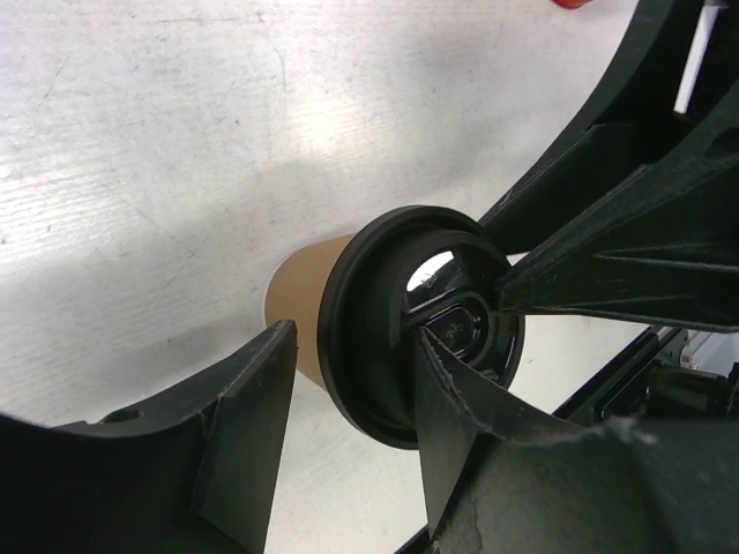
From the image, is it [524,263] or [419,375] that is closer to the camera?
[419,375]

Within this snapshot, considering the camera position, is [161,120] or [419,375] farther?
[161,120]

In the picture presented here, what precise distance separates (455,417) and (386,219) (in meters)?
0.087

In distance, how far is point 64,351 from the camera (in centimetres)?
17.9

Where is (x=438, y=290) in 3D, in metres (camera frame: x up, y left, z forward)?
(-0.003, -0.024, 0.152)

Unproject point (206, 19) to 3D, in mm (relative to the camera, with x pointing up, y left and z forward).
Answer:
(119, 73, 203)

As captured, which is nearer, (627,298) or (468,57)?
(627,298)

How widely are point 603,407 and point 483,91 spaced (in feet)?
1.001

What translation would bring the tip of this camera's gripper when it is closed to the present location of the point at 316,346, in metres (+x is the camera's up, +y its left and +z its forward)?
(-0.005, 0.012, 0.008)

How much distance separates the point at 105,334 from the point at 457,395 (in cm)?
16.0

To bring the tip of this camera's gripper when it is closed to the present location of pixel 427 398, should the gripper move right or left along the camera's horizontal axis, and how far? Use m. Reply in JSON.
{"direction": "right", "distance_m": 0.020}

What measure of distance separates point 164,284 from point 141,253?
16mm

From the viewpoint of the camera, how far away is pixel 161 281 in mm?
198

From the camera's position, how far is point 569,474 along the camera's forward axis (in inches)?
1.63

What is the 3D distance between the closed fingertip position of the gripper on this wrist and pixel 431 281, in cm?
3.2

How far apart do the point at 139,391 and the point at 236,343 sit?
46mm

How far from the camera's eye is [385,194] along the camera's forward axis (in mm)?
266

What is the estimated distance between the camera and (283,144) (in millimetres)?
228

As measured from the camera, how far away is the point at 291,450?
239mm

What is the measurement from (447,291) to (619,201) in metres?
0.060

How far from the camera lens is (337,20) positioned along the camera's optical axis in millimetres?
242

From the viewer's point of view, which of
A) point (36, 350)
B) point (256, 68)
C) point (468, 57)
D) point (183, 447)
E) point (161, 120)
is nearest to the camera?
point (183, 447)

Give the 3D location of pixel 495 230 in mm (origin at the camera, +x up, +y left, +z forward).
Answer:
(22, -54, 189)

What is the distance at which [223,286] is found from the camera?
0.703 ft

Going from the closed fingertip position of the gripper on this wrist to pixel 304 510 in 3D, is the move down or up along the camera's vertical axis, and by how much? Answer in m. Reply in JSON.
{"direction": "down", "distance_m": 0.107}

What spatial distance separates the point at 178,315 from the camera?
0.666ft

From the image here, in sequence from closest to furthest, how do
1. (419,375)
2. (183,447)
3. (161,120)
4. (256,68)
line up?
(183,447)
(419,375)
(161,120)
(256,68)
